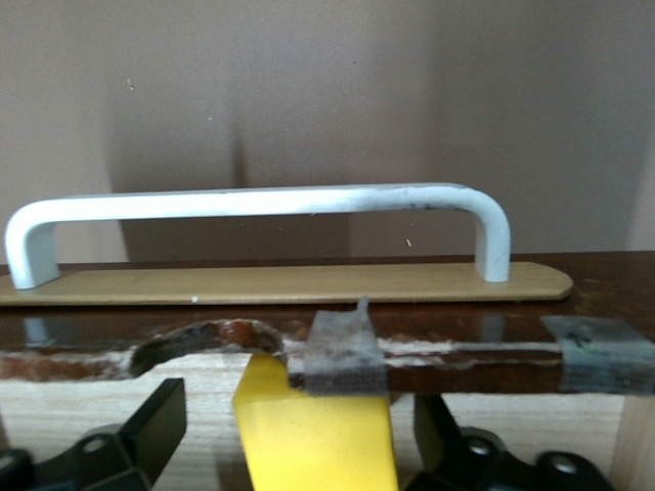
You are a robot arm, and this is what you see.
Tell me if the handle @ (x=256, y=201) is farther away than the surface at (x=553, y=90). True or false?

False

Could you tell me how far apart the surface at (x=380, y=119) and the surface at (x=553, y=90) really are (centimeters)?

10.7 cm

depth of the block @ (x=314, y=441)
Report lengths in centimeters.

13.4 cm

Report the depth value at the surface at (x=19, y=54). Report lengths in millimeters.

262 mm

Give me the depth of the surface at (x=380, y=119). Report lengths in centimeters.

25.7 cm

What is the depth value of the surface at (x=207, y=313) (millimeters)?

122 mm

